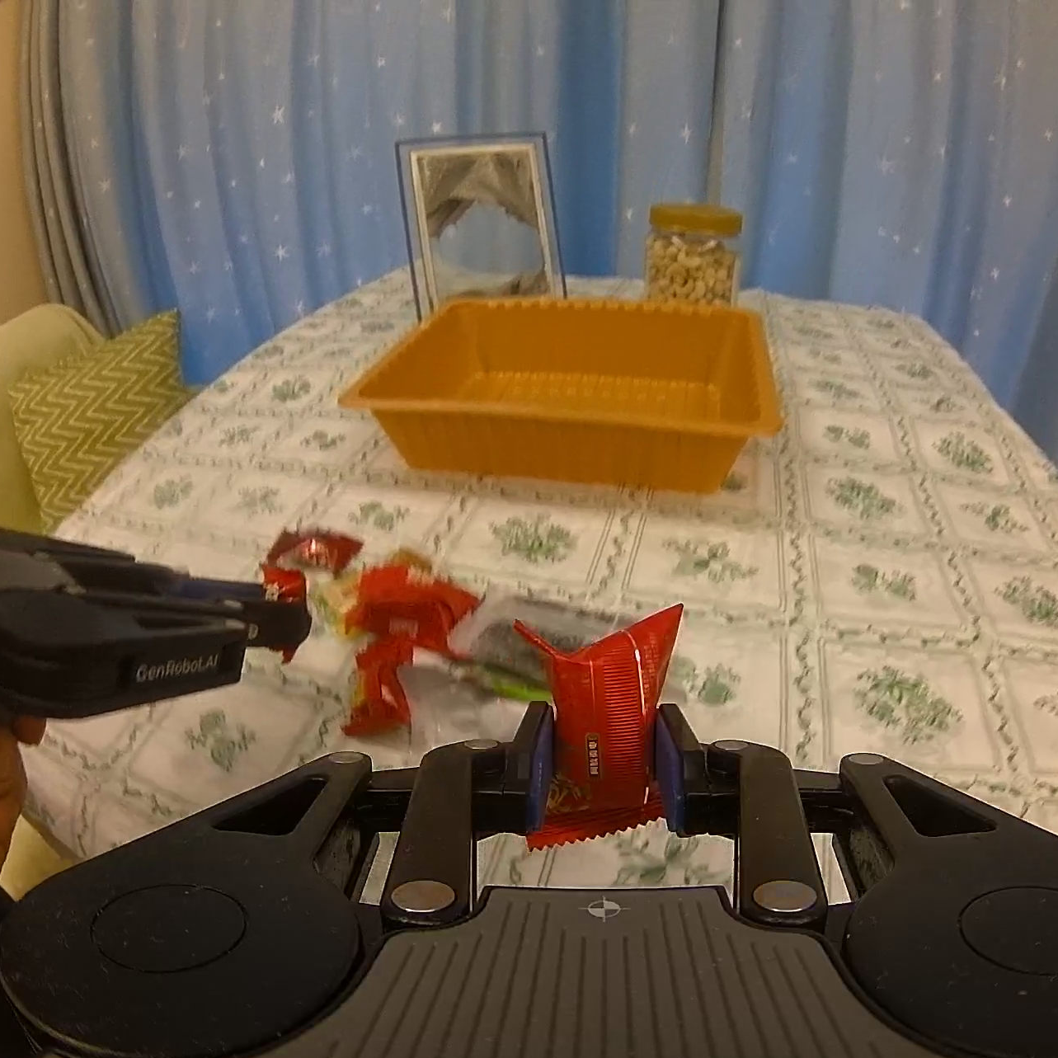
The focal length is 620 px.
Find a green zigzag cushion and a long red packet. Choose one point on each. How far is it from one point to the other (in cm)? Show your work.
Green zigzag cushion: pixel (89, 411), depth ≈ 76.5 cm
Long red packet: pixel (606, 686), depth ≈ 13.4 cm
Gap in the image plane ≈ 93.9 cm
Depth gap = 76.5 - 13.4 = 63.1 cm
Straight-line distance = √(gap in the image plane² + depth gap²) = √(93.9² + 63.1²) = 113.1 cm
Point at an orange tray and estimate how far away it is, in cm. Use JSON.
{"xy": [552, 388], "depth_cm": 50.3}
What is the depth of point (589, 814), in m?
0.129
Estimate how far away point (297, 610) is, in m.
0.216
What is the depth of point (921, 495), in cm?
39.0
